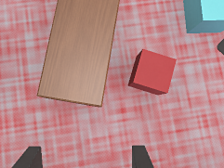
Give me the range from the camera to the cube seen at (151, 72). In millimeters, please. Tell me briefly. 178 millimeters, roughly.
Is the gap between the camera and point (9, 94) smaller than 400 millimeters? Yes.
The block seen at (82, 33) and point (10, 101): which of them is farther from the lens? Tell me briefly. Point (10, 101), by depth.
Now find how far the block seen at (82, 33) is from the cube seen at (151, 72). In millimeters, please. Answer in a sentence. It comes to 60 millimeters.
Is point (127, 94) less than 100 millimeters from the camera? No.
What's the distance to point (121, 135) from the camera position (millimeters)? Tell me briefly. Looks like 198 millimeters.
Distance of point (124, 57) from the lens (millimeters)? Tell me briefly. Looks like 205 millimeters.
